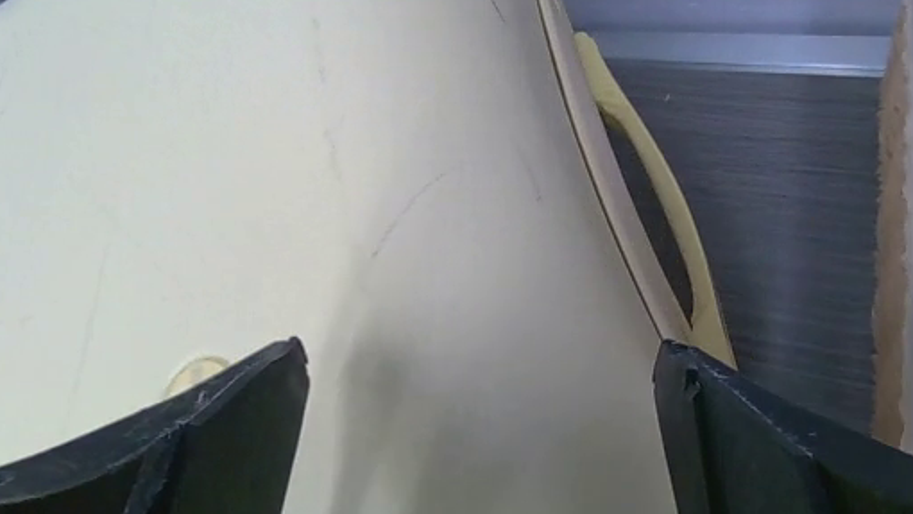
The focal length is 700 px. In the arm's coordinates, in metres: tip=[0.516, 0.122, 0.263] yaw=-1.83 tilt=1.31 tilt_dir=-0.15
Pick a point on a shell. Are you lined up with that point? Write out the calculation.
Shell: at (280, 203)
Spot straight below the gripper: (514, 379)
Gap right in the image ~ -0.065 m
Gap up in the image ~ 0.054 m
Image right, in the arm's axes = (cos(yaw), sin(yaw)) = (cos(-1.83), sin(-1.83)) = (-0.256, -0.967)
Image up, in the arm's axes = (-sin(yaw), cos(yaw)) = (0.967, -0.256)
Move = gap right * image right + gap up * image up = -0.065 * (-0.256, -0.967) + 0.054 * (0.967, -0.256) = (0.069, 0.049) m
New position = tip + move = (0.516, 0.122) + (0.069, 0.049) = (0.585, 0.171) m
Length of the move = sqrt(0.069**2 + 0.049**2) = 0.085 m
Lined up (within 0.02 m)? 0.085 >= 0.02, so no
